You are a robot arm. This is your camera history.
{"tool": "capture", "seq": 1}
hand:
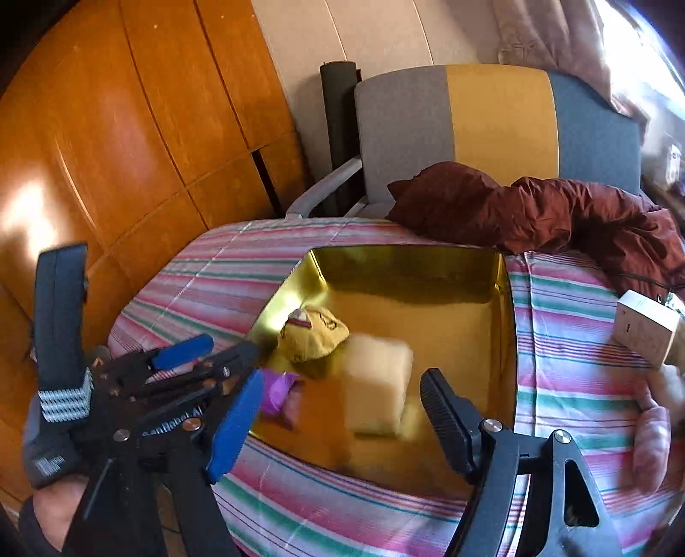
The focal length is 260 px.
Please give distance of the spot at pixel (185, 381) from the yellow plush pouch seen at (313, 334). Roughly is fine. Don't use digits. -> one hundred seventy-four millimetres
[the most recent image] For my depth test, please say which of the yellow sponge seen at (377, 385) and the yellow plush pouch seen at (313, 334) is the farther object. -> the yellow plush pouch
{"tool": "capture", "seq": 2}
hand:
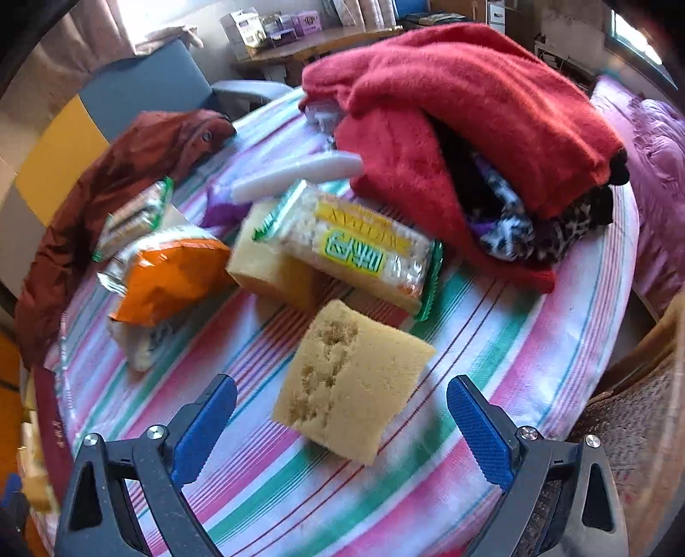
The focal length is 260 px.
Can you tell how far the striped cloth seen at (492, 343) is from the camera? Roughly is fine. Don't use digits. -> one hundred thirty-five millimetres
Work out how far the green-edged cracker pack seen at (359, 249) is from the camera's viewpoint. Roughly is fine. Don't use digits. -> one hundred forty-one millimetres
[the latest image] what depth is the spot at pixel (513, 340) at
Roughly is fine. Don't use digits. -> one hundred thirty-three millimetres
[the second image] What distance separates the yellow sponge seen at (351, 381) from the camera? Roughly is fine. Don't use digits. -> one hundred thirteen millimetres
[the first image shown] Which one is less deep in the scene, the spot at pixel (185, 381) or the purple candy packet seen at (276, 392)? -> the spot at pixel (185, 381)
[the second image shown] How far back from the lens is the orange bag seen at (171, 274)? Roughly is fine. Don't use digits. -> one hundred forty-seven millimetres
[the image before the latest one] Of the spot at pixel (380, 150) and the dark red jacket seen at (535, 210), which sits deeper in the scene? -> the spot at pixel (380, 150)
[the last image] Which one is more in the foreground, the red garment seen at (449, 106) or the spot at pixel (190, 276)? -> the red garment seen at (449, 106)
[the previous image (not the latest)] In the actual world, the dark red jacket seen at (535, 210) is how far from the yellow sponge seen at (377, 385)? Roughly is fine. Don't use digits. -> three hundred eleven millimetres
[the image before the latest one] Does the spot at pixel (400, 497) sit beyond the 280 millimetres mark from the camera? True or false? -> false
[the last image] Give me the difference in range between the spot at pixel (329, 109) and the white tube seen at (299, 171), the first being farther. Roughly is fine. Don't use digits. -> eighty-two millimetres
